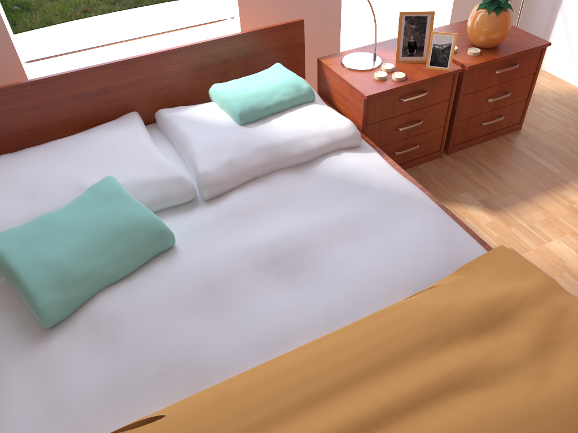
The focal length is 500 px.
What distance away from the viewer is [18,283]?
1.22 metres

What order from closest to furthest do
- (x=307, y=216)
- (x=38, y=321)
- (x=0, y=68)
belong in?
(x=38, y=321) → (x=307, y=216) → (x=0, y=68)

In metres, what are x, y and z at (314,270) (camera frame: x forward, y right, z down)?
(1.36, 0.07, 0.15)

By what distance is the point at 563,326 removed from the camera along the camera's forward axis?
1153 mm

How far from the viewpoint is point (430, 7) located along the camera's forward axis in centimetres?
280

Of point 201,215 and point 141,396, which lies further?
point 201,215

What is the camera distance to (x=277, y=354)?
116 cm

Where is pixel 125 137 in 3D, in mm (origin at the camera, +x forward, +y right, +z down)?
(1746, -572, -275)

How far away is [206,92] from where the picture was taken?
204cm

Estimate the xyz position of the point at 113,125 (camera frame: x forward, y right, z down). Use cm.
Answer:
(182, -64, -33)

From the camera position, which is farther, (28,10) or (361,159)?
(28,10)

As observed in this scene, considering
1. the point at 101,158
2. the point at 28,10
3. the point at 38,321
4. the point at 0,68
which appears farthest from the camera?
the point at 28,10

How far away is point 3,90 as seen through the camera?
66.8 inches

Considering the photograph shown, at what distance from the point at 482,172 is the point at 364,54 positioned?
713 mm

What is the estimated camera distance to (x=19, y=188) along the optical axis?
61.0 inches

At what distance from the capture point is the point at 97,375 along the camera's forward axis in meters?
1.15

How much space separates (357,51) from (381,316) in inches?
51.2

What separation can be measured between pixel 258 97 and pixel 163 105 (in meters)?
0.44

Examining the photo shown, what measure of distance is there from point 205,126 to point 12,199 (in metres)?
0.66

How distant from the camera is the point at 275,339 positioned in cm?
118

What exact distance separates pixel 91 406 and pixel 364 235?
835mm

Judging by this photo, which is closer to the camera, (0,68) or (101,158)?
(101,158)

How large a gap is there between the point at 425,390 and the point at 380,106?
1.16 m
